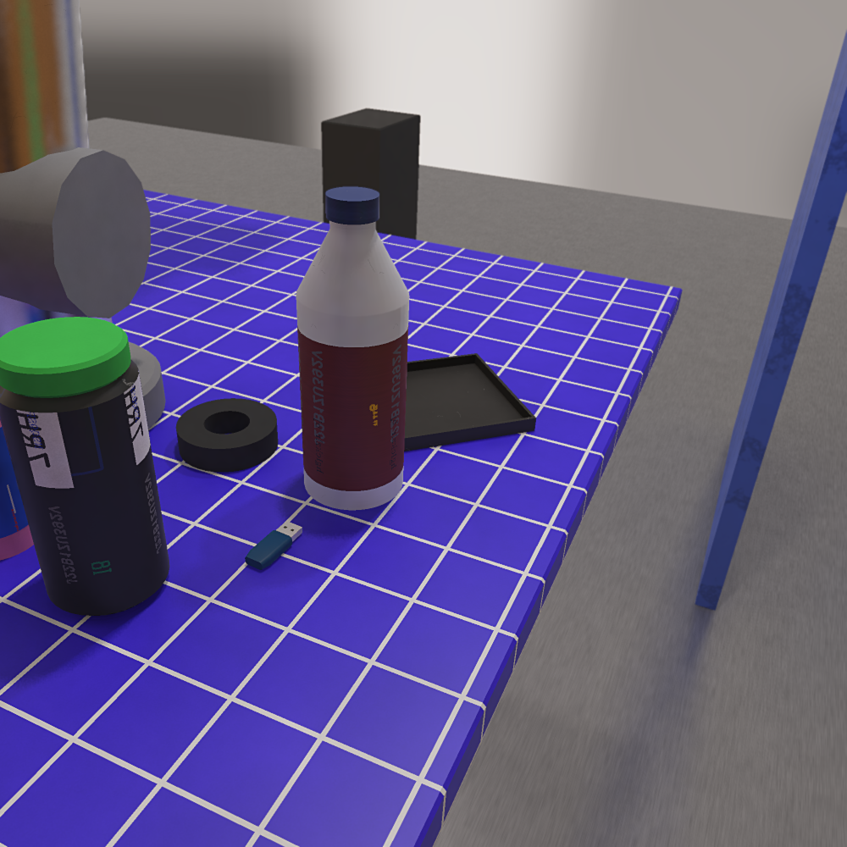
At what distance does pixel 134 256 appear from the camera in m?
0.547

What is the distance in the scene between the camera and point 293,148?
18.059 feet

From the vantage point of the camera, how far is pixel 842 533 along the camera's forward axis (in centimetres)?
202.5

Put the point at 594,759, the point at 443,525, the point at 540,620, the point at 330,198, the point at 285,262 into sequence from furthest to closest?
the point at 540,620 > the point at 594,759 > the point at 285,262 > the point at 443,525 > the point at 330,198

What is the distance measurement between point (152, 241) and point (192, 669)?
0.675 metres

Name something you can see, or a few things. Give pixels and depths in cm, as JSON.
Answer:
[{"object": "plug", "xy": [273, 545], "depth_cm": 46.8}, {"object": "jar", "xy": [83, 462], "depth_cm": 37.0}]

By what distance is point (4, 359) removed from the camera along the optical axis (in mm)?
352

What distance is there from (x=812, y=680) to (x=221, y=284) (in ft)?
4.673

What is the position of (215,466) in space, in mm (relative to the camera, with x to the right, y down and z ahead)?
(-141, 29, 540)

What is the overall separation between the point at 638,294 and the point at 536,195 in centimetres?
406.5

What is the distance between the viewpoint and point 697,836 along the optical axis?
51.49 inches

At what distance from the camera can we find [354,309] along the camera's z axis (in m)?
0.443

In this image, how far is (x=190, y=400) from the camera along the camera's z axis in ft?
2.051

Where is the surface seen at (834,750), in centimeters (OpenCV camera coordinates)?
(75.8, 60.2, 146.3)

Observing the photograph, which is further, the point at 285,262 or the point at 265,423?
the point at 285,262

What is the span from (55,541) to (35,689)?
70 mm

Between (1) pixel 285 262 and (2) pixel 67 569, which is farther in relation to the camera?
(1) pixel 285 262

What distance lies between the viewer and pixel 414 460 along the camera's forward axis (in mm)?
565
